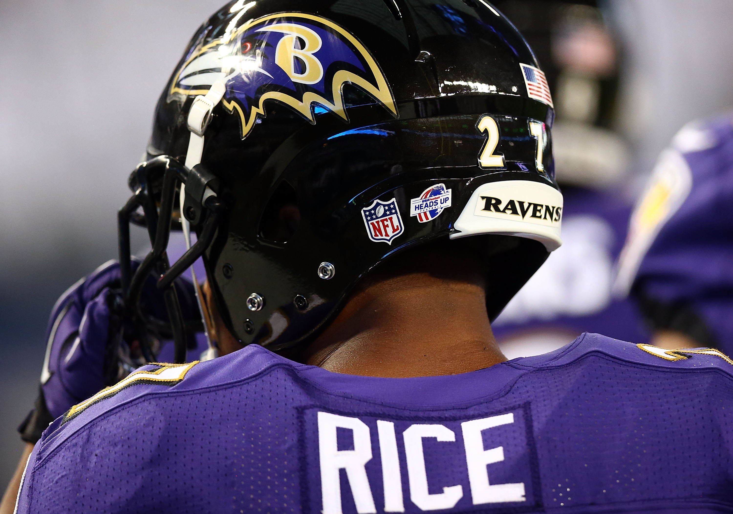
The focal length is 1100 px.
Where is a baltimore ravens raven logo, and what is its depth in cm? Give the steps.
Position in the image: (283, 67)
Edge pixels: (182, 67), (380, 70)
Span in pixels = sqrt((380 - 182)**2 + (70 - 67)**2) = 198 px
True span ~ 14.0 cm
Depth = focal length * true span / span in pixels = 1100 * 14.0 / 198 = 77.8 cm
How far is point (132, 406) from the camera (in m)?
0.668
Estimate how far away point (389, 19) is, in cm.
78.0
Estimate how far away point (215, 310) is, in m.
0.848
